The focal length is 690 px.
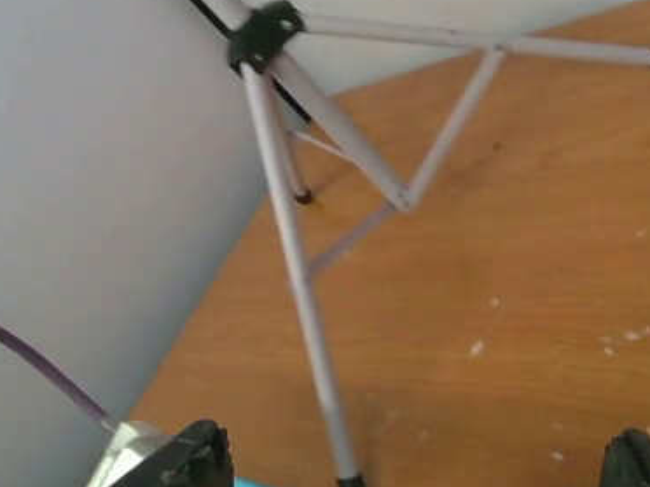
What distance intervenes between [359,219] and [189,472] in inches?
24.38

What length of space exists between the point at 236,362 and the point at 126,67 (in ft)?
1.34

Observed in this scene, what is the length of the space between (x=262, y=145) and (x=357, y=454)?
22.8 cm

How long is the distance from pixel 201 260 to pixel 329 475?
47.2 cm

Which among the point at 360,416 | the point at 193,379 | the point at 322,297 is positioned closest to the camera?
the point at 360,416

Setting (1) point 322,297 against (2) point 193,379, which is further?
(2) point 193,379

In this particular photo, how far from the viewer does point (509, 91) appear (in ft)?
2.16

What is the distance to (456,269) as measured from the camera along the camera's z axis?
1.794 feet

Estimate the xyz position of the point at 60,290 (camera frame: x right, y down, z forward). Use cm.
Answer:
(-29.4, 5.2, 80.6)

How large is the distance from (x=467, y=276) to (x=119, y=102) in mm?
524

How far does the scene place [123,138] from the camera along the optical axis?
85.9 centimetres

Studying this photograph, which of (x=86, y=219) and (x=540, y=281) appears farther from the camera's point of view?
(x=86, y=219)

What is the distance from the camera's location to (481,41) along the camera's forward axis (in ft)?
1.60

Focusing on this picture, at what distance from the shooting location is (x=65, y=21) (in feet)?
2.69

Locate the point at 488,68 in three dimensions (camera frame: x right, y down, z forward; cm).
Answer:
(12.1, -13.0, 49.6)

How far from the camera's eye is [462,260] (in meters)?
0.55

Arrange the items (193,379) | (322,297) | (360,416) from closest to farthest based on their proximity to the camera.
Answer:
1. (360,416)
2. (322,297)
3. (193,379)

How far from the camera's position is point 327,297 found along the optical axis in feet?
2.12

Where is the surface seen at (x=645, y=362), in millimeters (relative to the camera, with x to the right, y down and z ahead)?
(186, 70, 381)

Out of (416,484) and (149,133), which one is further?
(149,133)

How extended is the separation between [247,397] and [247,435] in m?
0.04

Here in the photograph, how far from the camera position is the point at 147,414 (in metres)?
0.74

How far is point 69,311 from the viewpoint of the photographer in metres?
0.81
